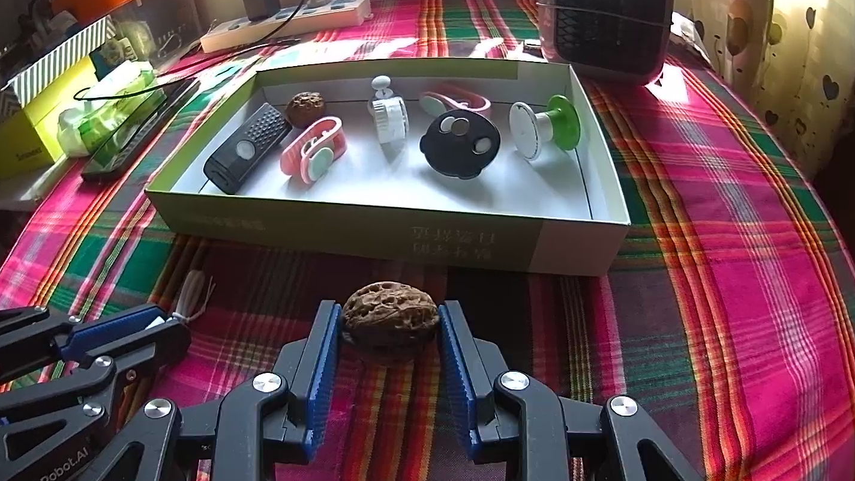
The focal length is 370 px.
Operator: Quick one: is the brown walnut at (389, 320) under 7 cm wide? Reply YES or NO.
Robot: YES
Operator: Please report the distance between the lens and the power strip. Give it in centimetres.
Robot: 41.7 cm
Operator: Along its longest axis, how long is the pink clip at (309, 155)? Give it in centimetres.
Robot: 4.5 cm
